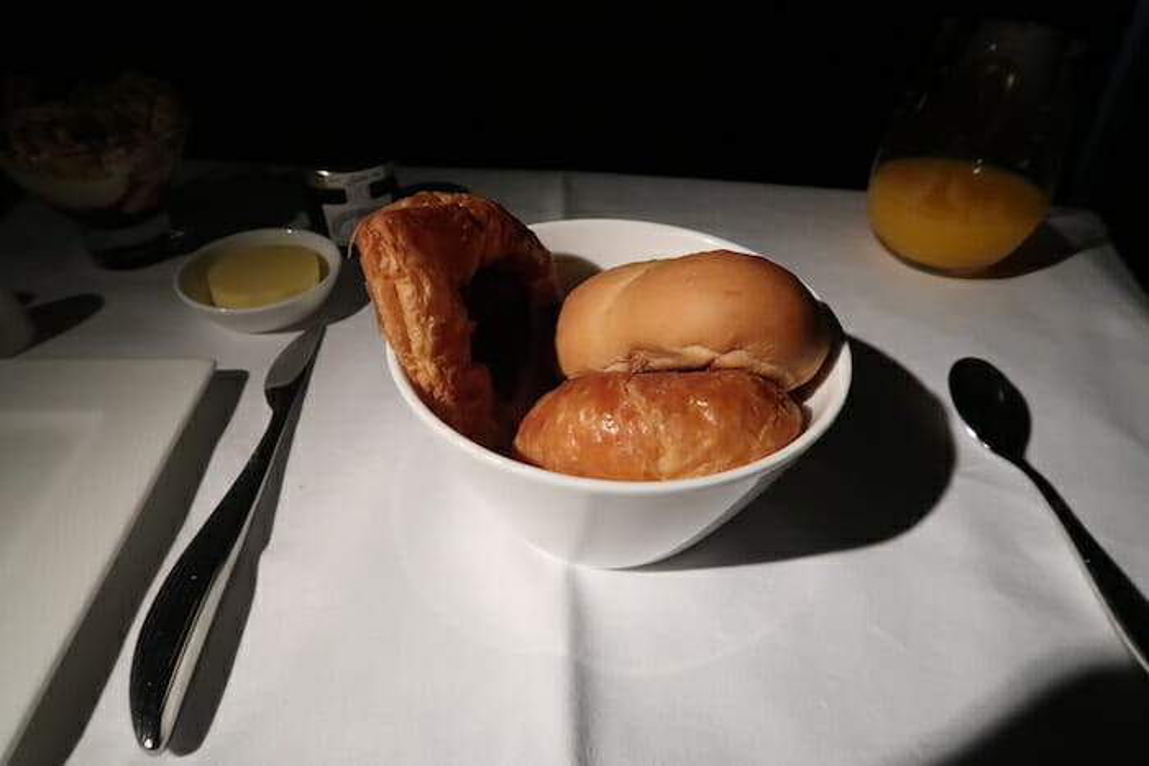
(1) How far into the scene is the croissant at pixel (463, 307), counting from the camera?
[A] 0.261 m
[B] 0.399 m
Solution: [A] 0.261 m
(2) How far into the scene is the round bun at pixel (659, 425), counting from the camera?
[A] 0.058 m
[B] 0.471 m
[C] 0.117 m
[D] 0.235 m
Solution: [D] 0.235 m
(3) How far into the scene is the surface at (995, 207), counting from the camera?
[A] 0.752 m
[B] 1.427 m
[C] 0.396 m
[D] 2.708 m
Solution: [C] 0.396 m
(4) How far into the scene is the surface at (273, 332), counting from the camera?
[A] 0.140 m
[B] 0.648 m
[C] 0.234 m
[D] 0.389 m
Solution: [D] 0.389 m
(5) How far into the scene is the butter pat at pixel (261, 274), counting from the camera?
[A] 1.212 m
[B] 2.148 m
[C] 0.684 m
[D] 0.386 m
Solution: [D] 0.386 m
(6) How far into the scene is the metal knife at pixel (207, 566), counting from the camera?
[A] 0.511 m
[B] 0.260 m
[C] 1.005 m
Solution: [B] 0.260 m
